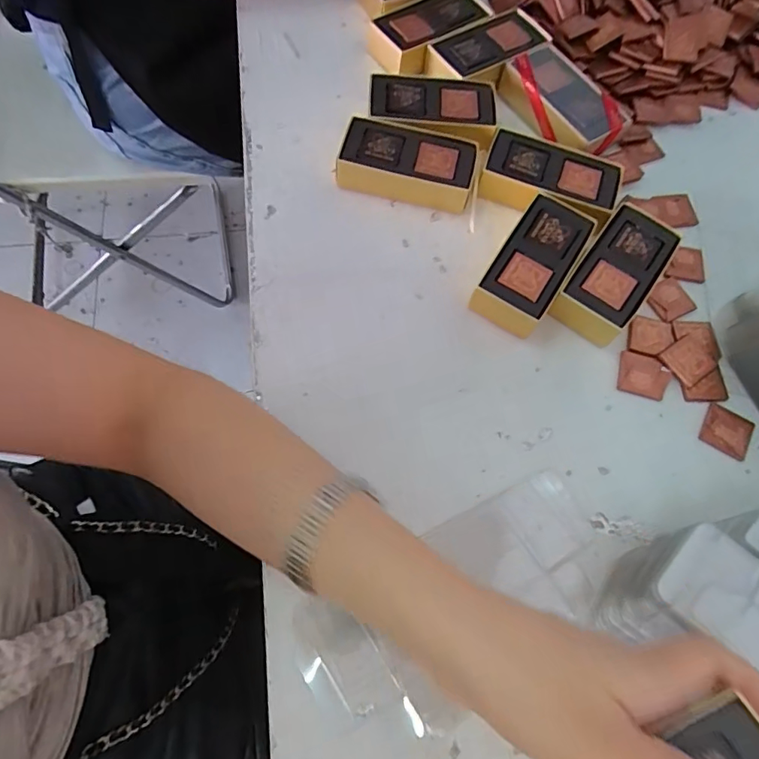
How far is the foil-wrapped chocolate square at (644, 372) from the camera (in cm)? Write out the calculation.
Edge pixels: (619, 363), (672, 378)
True span ~ 4.3 cm
Span in the image = sqrt((672 - 619)**2 + (378 - 363)**2) = 55 px
Focal length ~ 490 px
Distance from the camera = focal length * true span / span in the image = 490 * 4.3 / 55 = 38.3 cm
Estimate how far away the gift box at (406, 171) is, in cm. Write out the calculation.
Edge pixels: (339, 151), (475, 182)
True span ~ 12.2 cm
Span in the image = sqrt((475 - 339)**2 + (182 - 151)**2) = 139 px
Distance from the camera = focal length * true span / span in the image = 490 * 12.2 / 139 = 43.0 cm
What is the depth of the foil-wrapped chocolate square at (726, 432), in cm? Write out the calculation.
Edge pixels: (703, 420), (749, 444)
True span ~ 3.9 cm
Span in the image = sqrt((749 - 703)**2 + (444 - 420)**2) = 52 px
Distance from the camera = focal length * true span / span in the image = 490 * 3.9 / 52 = 36.8 cm
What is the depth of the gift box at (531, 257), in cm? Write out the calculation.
Edge pixels: (569, 206), (495, 324)
True span ~ 11.3 cm
Span in the image = sqrt((569 - 495)**2 + (324 - 206)**2) = 139 px
Distance from the camera = focal length * true span / span in the image = 490 * 11.3 / 139 = 39.8 cm
